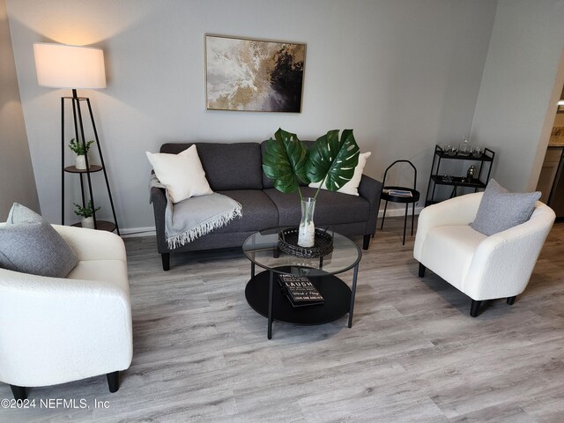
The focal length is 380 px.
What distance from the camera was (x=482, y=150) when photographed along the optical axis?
4.26 m

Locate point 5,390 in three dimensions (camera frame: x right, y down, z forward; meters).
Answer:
(-1.28, 0.83, 1.77)

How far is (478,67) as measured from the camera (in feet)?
13.7

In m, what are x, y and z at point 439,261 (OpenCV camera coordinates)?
(1.12, 0.35, 2.70)

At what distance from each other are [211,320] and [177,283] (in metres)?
0.55

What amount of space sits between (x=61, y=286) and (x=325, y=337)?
56.3 inches

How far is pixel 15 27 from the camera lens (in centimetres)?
284

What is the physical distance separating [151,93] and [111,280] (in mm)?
1985

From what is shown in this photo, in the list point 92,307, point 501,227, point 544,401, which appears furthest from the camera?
point 501,227

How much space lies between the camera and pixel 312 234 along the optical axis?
2.27 m

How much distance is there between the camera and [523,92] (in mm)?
3803

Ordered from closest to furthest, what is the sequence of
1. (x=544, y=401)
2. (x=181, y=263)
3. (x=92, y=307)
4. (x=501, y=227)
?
(x=92, y=307) < (x=544, y=401) < (x=501, y=227) < (x=181, y=263)

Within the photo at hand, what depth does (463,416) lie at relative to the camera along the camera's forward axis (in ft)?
5.76

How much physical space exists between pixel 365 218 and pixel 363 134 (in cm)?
111

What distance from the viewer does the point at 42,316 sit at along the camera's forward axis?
1496mm

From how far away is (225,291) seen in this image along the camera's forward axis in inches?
106

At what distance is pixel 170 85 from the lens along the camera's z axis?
331cm

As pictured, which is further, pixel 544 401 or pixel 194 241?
pixel 194 241

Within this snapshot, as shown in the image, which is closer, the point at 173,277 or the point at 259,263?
the point at 259,263

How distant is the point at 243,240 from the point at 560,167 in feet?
11.7

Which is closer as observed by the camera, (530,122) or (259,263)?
(259,263)

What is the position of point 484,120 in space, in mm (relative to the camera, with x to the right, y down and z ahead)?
(2256, -1018, 4242)

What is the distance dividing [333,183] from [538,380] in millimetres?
1495
